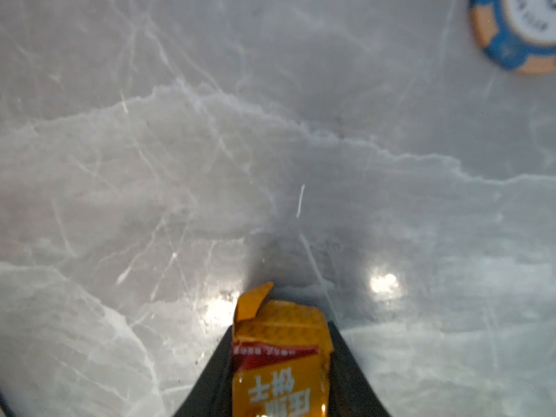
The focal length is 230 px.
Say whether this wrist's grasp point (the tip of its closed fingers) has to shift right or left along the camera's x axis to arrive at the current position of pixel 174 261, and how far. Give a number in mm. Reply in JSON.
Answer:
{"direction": "left", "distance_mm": 44}

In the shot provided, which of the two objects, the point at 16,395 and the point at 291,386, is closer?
the point at 291,386

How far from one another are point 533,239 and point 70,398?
0.758 ft

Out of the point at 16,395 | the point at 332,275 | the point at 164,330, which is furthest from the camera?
the point at 16,395

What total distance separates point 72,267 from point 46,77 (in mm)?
75

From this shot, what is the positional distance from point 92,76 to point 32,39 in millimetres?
24

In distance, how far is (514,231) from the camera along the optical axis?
0.08 m

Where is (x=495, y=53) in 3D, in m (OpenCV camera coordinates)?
(0.061, -0.041, 0.064)

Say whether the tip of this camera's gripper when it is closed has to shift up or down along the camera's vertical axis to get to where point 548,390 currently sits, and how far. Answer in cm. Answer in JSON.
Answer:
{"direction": "down", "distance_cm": 2.0}

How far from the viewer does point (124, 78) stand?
81 mm

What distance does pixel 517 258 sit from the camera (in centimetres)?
8.1

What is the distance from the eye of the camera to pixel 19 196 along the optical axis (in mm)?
102

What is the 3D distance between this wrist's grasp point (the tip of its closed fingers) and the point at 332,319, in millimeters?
23

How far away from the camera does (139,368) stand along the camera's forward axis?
12.3cm

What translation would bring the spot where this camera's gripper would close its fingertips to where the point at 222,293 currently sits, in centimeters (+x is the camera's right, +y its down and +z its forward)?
(-2.4, -1.4, 0.7)

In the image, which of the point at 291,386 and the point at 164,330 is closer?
the point at 291,386

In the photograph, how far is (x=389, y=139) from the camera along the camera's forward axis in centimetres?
7.6

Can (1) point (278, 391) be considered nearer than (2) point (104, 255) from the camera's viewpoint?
Yes

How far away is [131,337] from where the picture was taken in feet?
0.39

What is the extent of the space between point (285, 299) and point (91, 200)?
0.292ft

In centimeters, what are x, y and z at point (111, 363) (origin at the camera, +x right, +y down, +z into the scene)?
(-8.6, 7.5, 12.5)

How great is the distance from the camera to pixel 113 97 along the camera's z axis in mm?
84

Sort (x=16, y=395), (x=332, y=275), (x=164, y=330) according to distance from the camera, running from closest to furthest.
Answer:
(x=332, y=275) → (x=164, y=330) → (x=16, y=395)

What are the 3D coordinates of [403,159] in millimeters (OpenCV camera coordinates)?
(42, -15, 77)

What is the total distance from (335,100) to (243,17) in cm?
3.7

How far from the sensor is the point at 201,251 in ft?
0.32

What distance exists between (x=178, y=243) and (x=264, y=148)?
5.2 centimetres
